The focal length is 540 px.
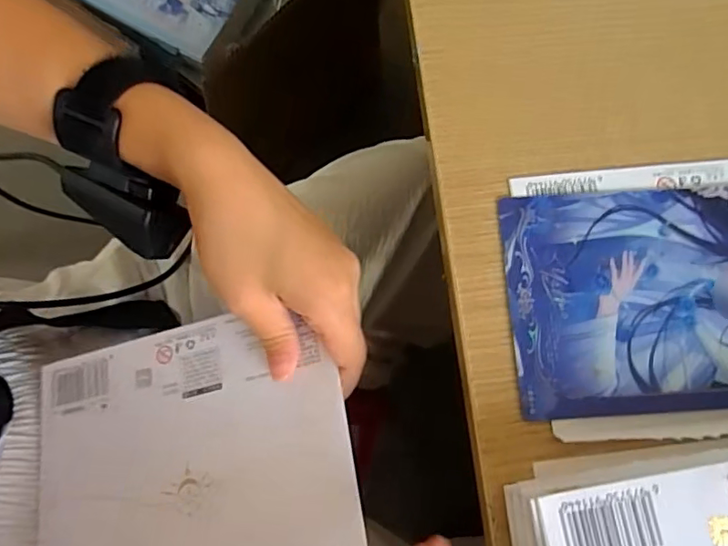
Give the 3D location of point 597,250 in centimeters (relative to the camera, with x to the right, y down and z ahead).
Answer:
(11.4, -1.1, 25.4)

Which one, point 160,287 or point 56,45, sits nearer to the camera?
point 56,45

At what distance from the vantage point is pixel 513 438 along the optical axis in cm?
23.3

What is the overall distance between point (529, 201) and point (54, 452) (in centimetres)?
28.6

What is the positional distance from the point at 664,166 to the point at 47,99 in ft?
1.002

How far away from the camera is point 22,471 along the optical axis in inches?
12.20

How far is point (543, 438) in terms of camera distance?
0.761 feet

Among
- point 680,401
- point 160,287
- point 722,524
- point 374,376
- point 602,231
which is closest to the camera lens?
point 722,524

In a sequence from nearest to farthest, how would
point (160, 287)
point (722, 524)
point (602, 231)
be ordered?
point (722, 524) → point (602, 231) → point (160, 287)

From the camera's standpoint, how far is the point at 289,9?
2.192 ft

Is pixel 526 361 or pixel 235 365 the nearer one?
pixel 526 361

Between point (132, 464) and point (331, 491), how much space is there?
4.42 inches

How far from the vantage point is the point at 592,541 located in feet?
0.635

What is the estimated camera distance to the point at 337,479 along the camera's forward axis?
25.6cm

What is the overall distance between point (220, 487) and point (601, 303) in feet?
0.673

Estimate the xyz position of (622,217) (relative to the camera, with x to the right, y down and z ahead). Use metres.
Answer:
(0.129, -0.028, 0.259)

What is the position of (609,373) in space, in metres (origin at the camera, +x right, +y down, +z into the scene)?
(0.112, 0.046, 0.235)

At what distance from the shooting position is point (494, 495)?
0.226m

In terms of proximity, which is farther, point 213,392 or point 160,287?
point 160,287

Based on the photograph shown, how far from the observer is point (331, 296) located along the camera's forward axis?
0.248 m

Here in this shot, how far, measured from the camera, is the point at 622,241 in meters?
0.254

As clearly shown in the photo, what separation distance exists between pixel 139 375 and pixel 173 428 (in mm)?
38

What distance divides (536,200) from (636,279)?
0.199 ft
